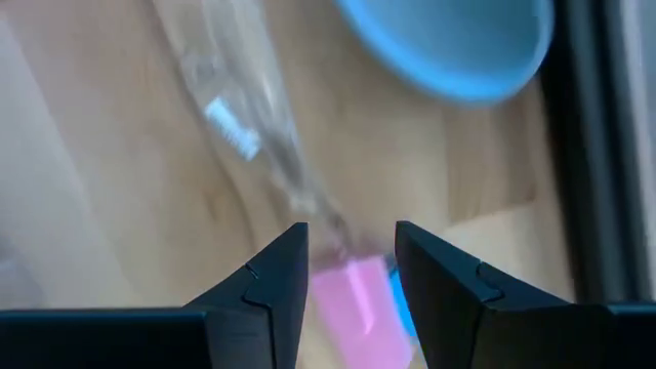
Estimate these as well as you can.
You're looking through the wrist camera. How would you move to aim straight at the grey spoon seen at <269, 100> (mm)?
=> 33 millimetres to the left; 40 millimetres up
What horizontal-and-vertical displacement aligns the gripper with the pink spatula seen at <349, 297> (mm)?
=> 2 millimetres to the left; 36 millimetres down
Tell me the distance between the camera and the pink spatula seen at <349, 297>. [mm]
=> roughly 136 millimetres
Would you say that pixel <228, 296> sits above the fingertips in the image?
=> no
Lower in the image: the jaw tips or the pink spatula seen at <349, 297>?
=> the pink spatula seen at <349, 297>
